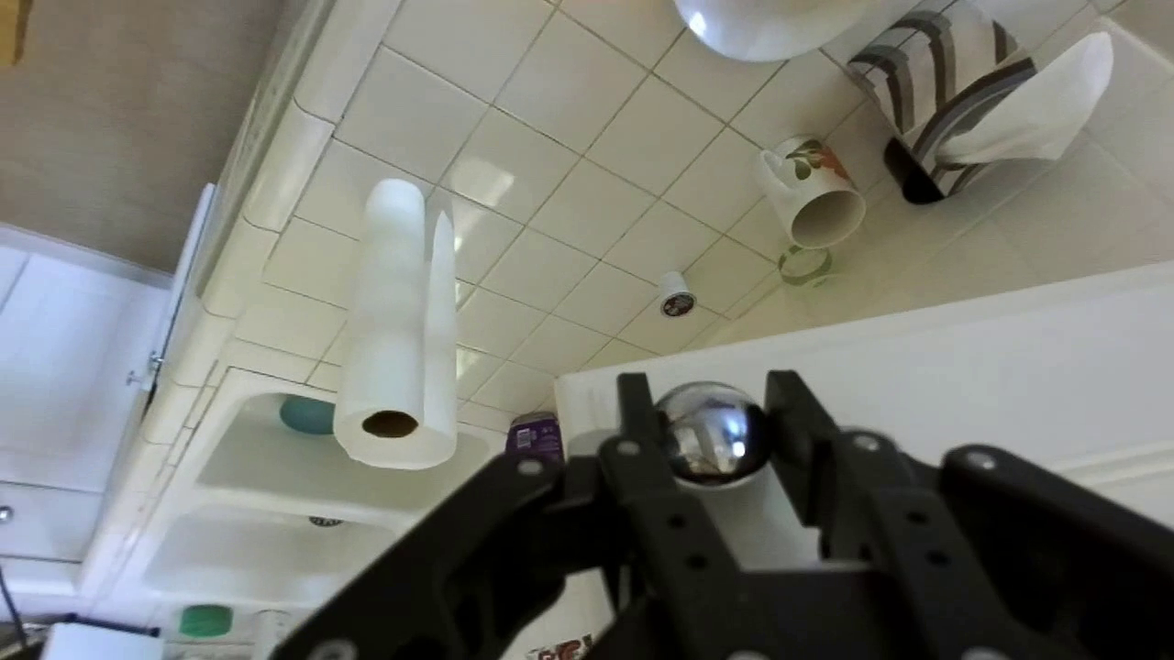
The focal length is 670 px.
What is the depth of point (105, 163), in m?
1.63
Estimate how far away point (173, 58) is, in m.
1.47
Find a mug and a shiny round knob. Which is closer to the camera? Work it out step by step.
Mug: at (817, 200), depth ≈ 72.7 cm
Shiny round knob: at (715, 447), depth ≈ 16.1 cm
Depths: 16.1 < 72.7
Answer: shiny round knob
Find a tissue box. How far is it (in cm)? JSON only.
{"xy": [943, 62], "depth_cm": 59.4}
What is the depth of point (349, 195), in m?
0.71
